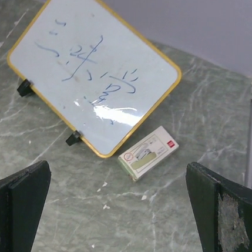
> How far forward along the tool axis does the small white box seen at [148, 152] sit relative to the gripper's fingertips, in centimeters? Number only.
17.1
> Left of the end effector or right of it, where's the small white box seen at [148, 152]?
right
